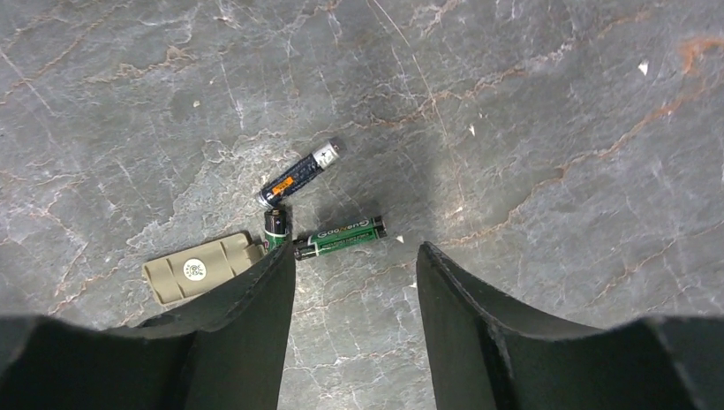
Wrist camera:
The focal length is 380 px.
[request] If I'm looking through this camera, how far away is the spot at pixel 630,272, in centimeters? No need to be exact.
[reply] approx. 17 centimeters
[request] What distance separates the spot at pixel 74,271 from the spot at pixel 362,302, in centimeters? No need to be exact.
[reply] approx. 15 centimeters
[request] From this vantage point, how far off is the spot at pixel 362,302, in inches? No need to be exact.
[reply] approx. 7 inches
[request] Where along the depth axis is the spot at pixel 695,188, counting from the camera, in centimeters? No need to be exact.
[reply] approx. 17 centimeters
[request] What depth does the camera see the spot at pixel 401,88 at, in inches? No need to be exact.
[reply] approx. 6 inches
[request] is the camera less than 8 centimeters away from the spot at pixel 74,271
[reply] no
